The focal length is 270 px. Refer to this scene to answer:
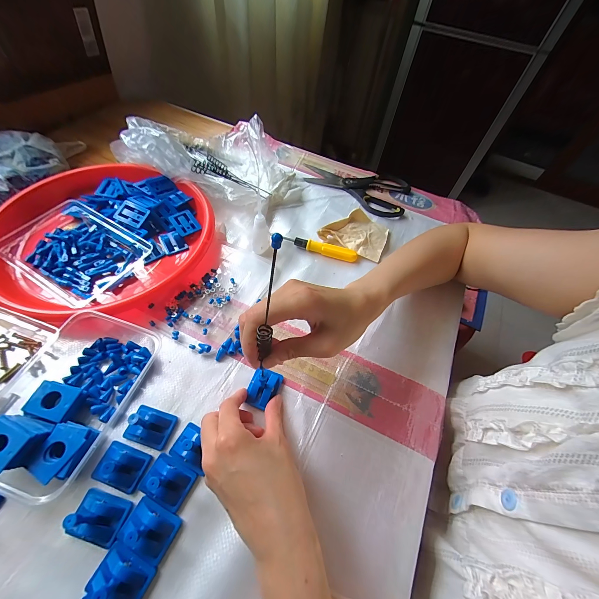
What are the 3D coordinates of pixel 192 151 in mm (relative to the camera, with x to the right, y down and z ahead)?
(-214, -298, 553)

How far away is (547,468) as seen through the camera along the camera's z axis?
20.5cm

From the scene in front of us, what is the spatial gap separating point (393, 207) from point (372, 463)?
1.394 ft

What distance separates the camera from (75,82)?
23.55 inches

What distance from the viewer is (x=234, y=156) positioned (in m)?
0.514

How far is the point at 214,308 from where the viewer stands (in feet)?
1.231

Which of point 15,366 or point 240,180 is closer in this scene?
point 15,366

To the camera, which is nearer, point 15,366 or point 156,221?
point 15,366

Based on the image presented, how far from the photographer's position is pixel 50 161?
478mm

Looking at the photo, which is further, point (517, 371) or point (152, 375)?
point (152, 375)

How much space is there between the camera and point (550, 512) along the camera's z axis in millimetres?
203

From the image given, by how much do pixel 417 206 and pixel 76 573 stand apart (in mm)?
668

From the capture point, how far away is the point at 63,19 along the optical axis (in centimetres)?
51.7

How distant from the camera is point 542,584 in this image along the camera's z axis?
192 mm

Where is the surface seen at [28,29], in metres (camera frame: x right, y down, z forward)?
(-0.490, -0.489, 0.497)

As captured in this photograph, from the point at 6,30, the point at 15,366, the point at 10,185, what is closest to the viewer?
the point at 15,366

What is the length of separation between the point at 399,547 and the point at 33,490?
326mm

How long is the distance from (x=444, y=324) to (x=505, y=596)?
265 millimetres

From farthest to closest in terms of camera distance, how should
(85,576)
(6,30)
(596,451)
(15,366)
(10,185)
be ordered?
1. (6,30)
2. (10,185)
3. (15,366)
4. (85,576)
5. (596,451)

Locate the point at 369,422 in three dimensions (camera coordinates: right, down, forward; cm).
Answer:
(7.9, 13.8, 30.9)

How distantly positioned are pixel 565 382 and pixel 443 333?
6.12 inches

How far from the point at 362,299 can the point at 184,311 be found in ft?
0.778

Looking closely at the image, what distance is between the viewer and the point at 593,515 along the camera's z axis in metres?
0.179
